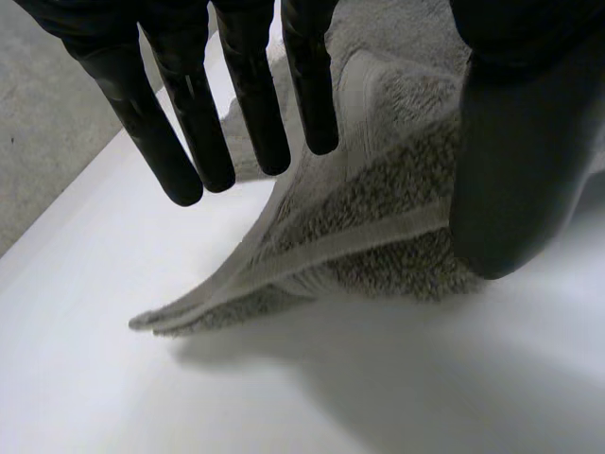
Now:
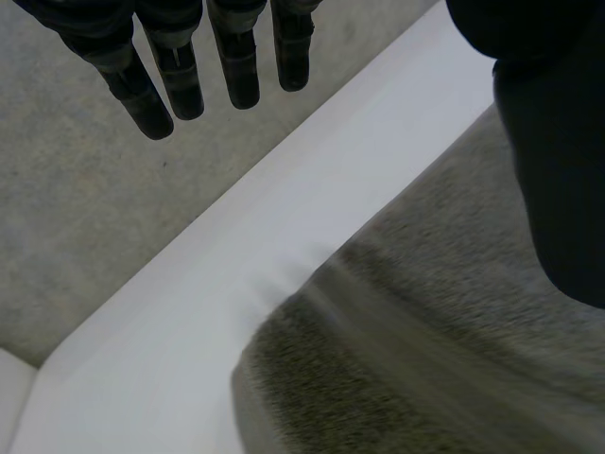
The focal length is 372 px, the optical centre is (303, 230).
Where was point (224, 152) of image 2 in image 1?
[80, 123]
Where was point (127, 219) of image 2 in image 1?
out of view
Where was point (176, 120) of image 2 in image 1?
[15, 92]
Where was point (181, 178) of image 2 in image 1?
[36, 153]
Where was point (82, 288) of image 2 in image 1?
out of view
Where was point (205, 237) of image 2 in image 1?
[68, 211]
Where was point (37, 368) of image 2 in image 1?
out of view
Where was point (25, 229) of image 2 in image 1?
out of view
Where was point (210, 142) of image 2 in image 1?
[62, 113]
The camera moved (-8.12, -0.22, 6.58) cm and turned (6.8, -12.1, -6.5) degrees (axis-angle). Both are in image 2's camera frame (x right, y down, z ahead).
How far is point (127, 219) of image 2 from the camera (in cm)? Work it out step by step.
In image 1: out of view, so can't triangulate
Estimated depth ~ 59.0 cm
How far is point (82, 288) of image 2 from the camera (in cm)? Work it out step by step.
In image 1: out of view, so can't triangulate
Estimated depth ~ 58.4 cm
